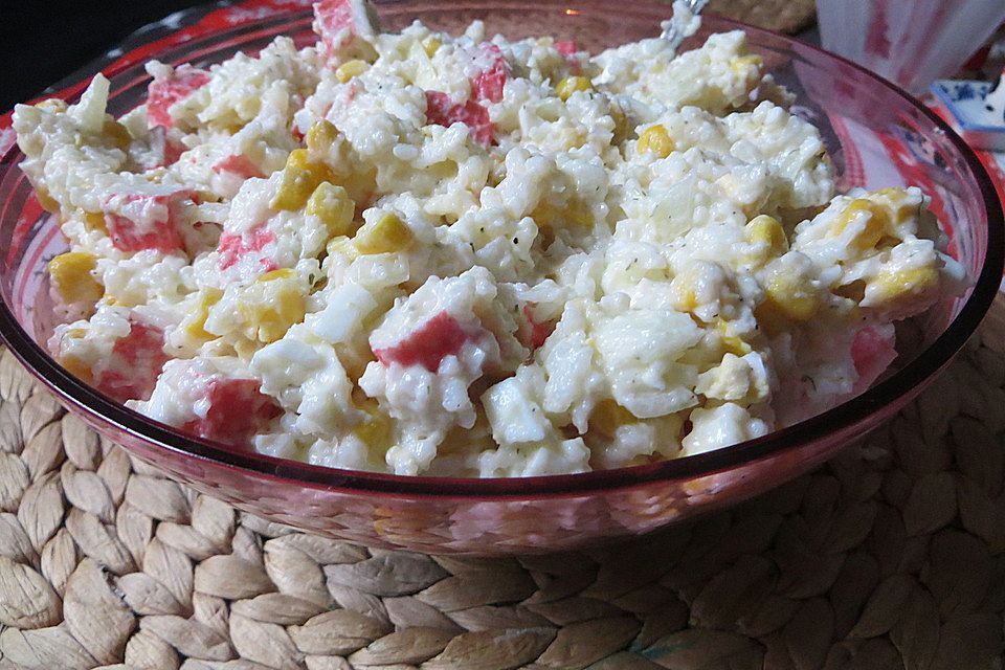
The red and white surimi @ (427, 343) appears at a camera distance of 212 millimetres.
The spot at pixel (13, 227) appears at a camera distance of 263 millimetres.
The yellow corn kernel @ (299, 181) appears at a camera distance of 240 millimetres.
The spot at pixel (976, 484) appears at a camera distance of 265 millimetres.
The spot at pixel (50, 220) appears at a camera distance of 271 millimetres.
The spot at pixel (343, 155) appears at a camera distance of 244 millimetres.
The 3D distance between the yellow corn kernel @ (299, 181) and the red and white surimi @ (427, 343) comes to 46 millimetres.
The direct distance between the spot at pixel (343, 155) and the spot at pixel (50, 220) works out to 67 millimetres.
